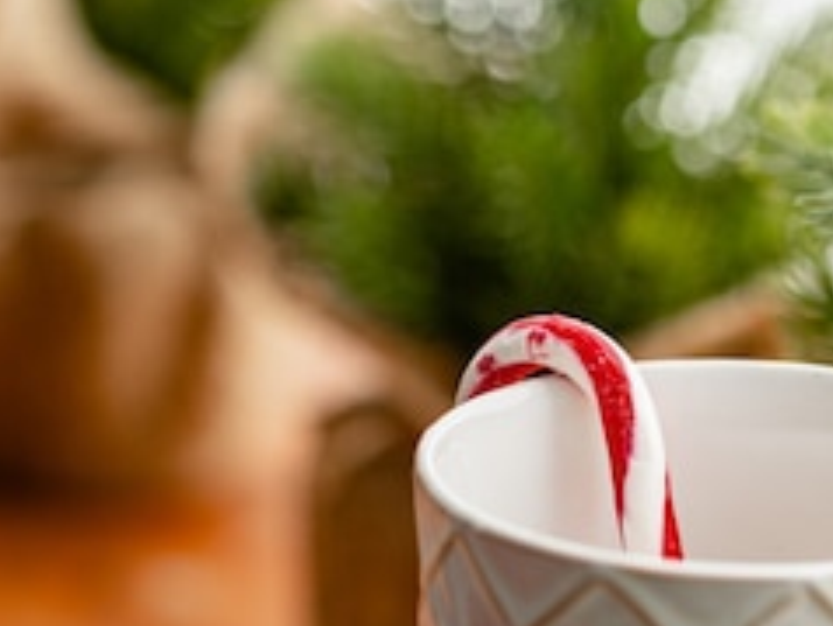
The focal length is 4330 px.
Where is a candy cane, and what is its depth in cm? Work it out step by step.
Position in the image: (610, 403)
Endpoints: (519, 319), (680, 557)
Apparent span = sqrt((680 - 519)^2 + (557 - 319)^2) = 287 px
Physical span: about 3.9 cm
Distance = focal length * physical span / apparent span = 4330 * 3.9 / 287 = 58.8 cm
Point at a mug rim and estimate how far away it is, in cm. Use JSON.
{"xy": [729, 564], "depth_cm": 56.7}
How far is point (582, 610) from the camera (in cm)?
54.4
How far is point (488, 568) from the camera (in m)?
0.553
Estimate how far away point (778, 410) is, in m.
0.607
